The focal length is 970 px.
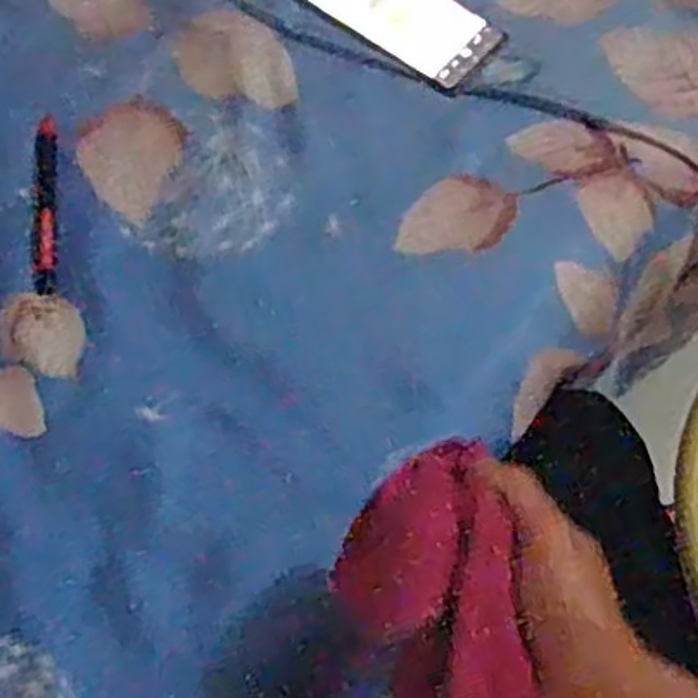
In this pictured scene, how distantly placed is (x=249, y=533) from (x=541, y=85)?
39.1 cm

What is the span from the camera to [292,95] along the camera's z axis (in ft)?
2.347

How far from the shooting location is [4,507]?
1.903 feet

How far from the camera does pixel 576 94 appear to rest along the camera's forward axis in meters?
0.715

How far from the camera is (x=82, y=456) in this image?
0.597 metres

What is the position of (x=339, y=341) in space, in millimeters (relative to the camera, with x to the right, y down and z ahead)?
(-6, -6, 642)

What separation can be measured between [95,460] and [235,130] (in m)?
0.257

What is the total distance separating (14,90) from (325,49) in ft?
0.757

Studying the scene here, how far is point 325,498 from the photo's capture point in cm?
59.6

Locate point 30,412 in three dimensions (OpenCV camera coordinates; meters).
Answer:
(-0.196, 0.039, 0.605)

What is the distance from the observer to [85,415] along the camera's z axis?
1.990 ft

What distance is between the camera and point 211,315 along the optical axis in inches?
25.19

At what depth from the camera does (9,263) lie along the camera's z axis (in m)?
0.648

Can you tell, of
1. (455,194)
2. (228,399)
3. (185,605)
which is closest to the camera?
(185,605)

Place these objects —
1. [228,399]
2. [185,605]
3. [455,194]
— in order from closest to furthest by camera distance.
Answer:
[185,605]
[228,399]
[455,194]

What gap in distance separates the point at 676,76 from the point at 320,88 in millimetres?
268

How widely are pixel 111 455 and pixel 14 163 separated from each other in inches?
9.01

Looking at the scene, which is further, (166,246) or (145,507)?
(166,246)

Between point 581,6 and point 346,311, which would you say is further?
point 581,6

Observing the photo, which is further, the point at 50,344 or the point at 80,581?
the point at 50,344

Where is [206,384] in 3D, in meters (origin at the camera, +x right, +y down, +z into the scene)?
(-0.091, 0.022, 0.622)

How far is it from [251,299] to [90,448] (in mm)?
140

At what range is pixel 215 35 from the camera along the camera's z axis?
74.1cm
